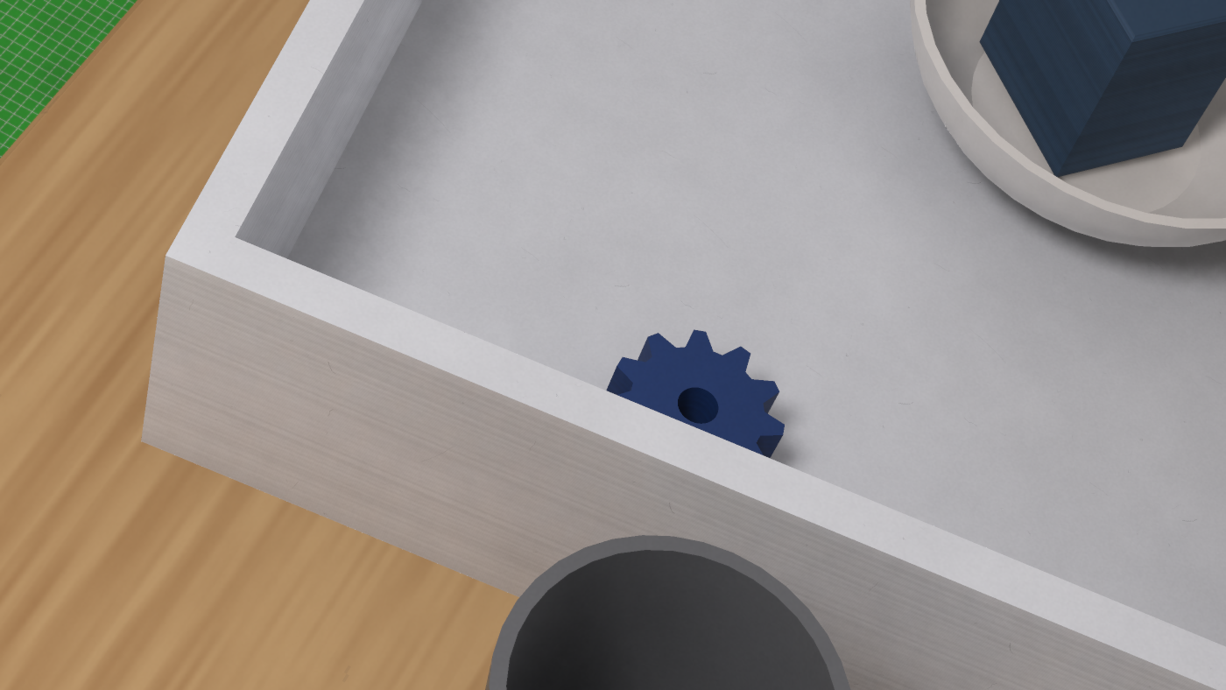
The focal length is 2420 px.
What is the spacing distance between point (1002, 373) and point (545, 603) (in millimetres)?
215

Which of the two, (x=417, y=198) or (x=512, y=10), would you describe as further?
(x=512, y=10)

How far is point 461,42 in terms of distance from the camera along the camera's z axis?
2.064 ft

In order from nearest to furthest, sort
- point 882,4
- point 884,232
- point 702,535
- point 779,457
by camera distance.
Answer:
point 702,535 < point 779,457 < point 884,232 < point 882,4

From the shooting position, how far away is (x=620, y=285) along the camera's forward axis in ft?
1.964

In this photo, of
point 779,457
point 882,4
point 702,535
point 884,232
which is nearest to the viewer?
point 702,535

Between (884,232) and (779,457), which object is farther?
(884,232)

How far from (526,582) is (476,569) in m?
0.012

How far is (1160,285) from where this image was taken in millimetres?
639

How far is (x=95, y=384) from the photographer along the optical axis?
21.81 inches

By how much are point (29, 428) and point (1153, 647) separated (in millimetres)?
250

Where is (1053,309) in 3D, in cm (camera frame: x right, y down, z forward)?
(11.4, -0.9, 62.6)

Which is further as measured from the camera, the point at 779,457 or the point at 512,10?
the point at 512,10

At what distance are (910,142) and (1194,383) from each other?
98 millimetres

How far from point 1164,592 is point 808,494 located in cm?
13.6

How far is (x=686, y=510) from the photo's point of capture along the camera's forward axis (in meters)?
0.499

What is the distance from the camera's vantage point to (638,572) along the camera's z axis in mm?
441

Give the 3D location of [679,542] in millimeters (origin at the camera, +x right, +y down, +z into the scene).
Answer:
(12, 36, 438)

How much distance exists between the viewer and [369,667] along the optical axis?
1.744 feet

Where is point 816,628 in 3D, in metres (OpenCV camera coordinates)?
(0.037, 0.051, 0.435)

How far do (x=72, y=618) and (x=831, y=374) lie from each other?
194 millimetres

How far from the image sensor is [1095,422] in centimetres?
60.9

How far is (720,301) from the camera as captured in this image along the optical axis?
0.603m
